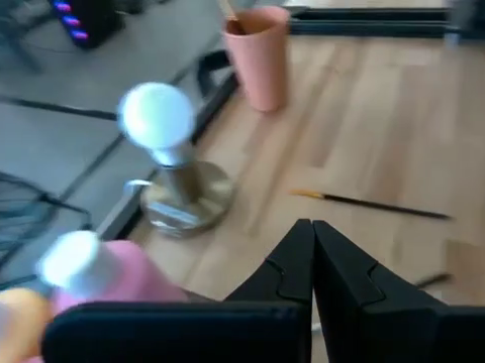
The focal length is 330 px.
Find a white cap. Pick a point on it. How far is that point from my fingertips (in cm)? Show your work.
Where the fingertips would meet: pixel (312, 241), depth ≈ 11.0 cm
White cap: pixel (79, 266), depth ≈ 14.9 cm
Forward = object depth − fingertip depth = 14.9 − 11.0 = 3.9 cm
Right of the fingertips ≈ -10.3 cm
Down from the fingertips ≈ 1.9 cm
Straight-line distance = √(forward² + right² + down²) = √(3.9² + (-10.3)² + 1.9²) = 11.2 cm
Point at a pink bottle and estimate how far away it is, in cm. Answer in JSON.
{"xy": [99, 271], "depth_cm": 15.8}
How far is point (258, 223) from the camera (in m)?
0.353
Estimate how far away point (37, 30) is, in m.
2.978
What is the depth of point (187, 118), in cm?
28.3
